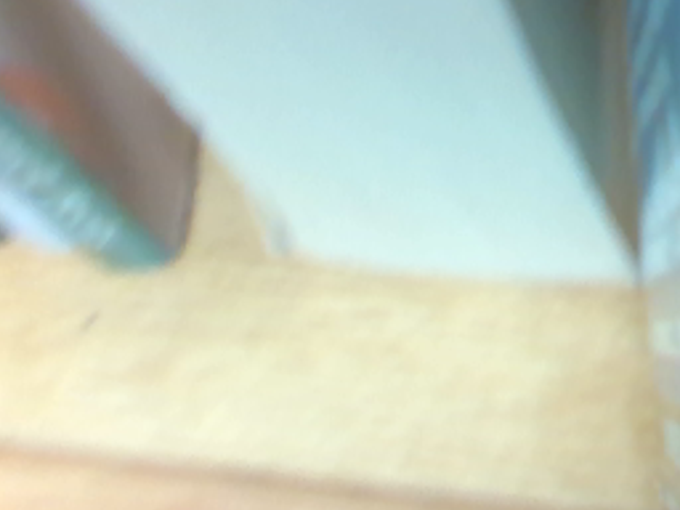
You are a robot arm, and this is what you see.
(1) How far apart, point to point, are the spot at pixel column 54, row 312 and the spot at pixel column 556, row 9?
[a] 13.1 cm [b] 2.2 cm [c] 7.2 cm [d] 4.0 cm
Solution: [c]
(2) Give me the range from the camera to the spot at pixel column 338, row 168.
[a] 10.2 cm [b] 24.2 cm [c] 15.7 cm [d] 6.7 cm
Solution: [c]
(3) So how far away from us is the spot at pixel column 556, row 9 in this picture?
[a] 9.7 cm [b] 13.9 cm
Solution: [b]
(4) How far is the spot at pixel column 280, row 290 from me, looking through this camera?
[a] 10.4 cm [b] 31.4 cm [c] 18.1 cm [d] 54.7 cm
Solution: [c]
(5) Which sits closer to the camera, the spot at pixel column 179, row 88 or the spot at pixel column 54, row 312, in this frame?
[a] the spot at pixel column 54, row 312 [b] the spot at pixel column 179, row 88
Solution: [b]
